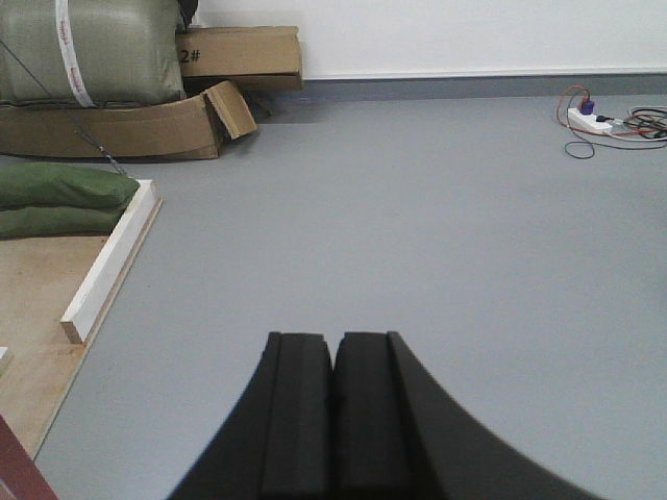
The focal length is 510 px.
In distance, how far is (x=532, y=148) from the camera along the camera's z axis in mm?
2108

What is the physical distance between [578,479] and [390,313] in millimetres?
562

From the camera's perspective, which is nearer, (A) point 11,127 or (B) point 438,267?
(B) point 438,267

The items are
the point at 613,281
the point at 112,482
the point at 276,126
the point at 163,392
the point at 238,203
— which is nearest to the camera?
the point at 112,482

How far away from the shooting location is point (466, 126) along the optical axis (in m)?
2.286

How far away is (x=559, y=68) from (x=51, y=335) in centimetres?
236.4

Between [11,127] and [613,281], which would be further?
[11,127]

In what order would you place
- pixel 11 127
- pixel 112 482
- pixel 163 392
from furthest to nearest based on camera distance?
pixel 11 127 → pixel 163 392 → pixel 112 482

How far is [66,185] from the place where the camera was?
1594 mm

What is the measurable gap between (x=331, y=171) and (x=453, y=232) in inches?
22.44

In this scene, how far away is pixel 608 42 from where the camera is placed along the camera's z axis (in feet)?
7.842

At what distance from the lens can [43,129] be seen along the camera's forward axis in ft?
6.572

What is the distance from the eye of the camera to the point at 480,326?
1.336 meters

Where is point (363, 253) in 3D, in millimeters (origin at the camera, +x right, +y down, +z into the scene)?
(91, 66, 1586)

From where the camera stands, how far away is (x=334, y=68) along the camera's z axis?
2467mm

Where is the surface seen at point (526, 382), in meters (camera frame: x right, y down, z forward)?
(0.444, 0.347, 1.192)

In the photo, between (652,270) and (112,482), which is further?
(652,270)

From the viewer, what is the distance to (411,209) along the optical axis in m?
1.777

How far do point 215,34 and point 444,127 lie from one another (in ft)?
3.463

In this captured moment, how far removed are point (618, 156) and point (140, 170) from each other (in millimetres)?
1885

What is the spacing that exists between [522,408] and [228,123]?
1.461 metres

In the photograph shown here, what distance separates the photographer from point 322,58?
95.98 inches

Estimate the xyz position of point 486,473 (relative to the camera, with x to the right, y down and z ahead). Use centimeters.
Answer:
(2.4, 3.8, 8.1)
